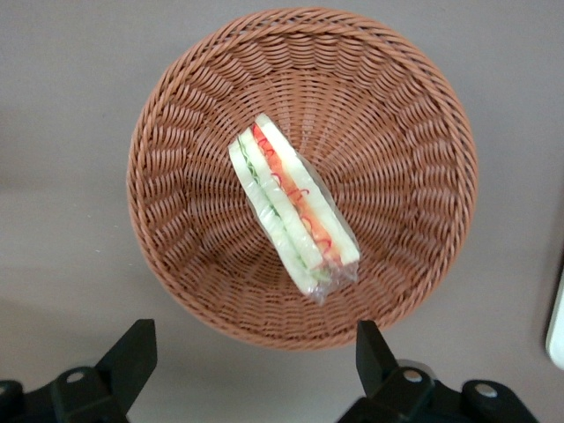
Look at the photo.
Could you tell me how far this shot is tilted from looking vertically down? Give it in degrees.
15
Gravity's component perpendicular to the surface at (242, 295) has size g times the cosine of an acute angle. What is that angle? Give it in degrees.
59
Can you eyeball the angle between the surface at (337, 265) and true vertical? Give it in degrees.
71
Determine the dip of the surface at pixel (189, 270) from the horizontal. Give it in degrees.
61
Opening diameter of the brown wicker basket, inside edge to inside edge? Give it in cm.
27
